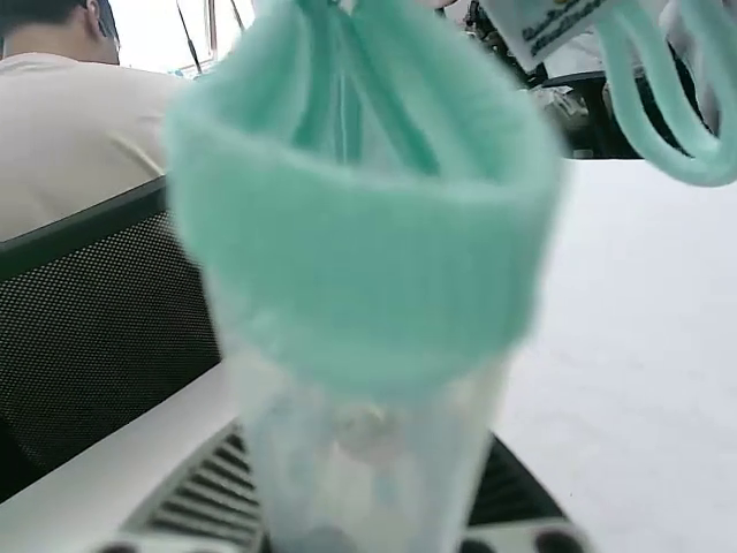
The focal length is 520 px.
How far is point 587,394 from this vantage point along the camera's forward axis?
11.66 inches

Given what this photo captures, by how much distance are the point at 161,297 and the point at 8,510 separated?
9.48 inches

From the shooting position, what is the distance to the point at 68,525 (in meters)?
0.379

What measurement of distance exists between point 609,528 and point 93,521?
341 millimetres

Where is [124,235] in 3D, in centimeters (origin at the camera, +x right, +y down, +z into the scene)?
(-24.8, -4.4, 52.8)

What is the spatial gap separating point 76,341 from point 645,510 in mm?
534

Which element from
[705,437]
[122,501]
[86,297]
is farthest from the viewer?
[86,297]

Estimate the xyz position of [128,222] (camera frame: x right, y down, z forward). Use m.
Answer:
(-0.244, -0.057, 0.526)

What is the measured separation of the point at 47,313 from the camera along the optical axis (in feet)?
1.702

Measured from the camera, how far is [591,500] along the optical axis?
9.62 inches

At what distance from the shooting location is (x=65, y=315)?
0.528 metres

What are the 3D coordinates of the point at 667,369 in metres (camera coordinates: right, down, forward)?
(0.165, 0.050, 0.290)

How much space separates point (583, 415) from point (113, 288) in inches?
18.45

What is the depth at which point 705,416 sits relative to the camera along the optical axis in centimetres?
25.7

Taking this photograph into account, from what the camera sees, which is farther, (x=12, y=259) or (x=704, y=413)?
(x=12, y=259)

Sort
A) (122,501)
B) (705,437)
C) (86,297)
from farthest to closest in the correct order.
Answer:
(86,297) > (122,501) > (705,437)

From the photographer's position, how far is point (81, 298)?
530 millimetres

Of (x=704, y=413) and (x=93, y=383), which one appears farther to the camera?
(x=93, y=383)

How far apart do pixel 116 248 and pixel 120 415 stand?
21.0cm

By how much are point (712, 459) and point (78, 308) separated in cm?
54.4

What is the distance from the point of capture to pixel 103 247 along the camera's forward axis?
1.707ft

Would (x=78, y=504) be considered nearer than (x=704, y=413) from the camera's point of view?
No

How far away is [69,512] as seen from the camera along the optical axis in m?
0.392
